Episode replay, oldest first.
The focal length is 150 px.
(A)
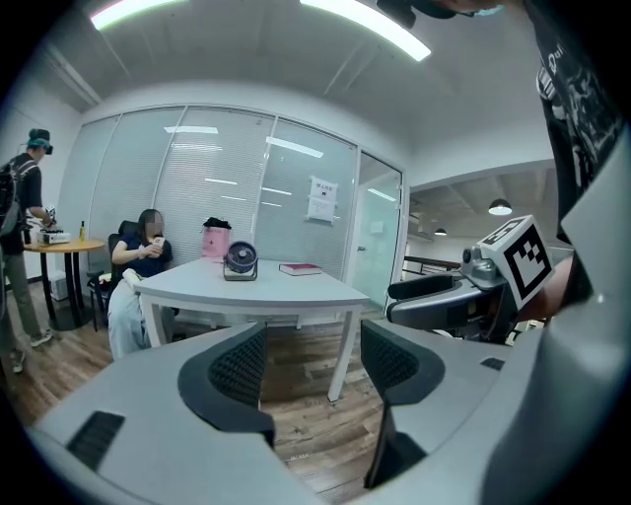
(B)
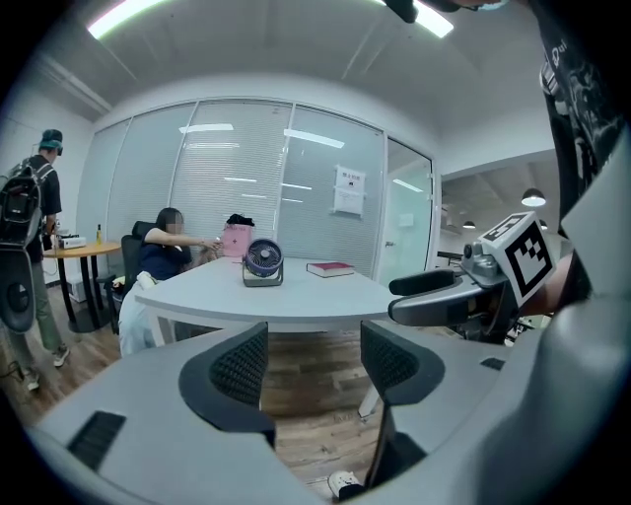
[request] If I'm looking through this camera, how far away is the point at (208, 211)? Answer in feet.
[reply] Roughly 3.9 ft.
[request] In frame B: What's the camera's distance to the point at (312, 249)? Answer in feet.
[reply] Roughly 4.8 ft.
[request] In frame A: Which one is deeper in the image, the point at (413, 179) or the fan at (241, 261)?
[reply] The point at (413, 179).
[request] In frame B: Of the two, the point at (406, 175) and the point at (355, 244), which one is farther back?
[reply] The point at (406, 175).
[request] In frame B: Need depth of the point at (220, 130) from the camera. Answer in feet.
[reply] Roughly 3.6 ft.
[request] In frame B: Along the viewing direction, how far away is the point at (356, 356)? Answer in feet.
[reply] Roughly 3.9 ft.
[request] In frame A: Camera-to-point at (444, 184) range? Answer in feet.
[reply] Roughly 5.6 ft.
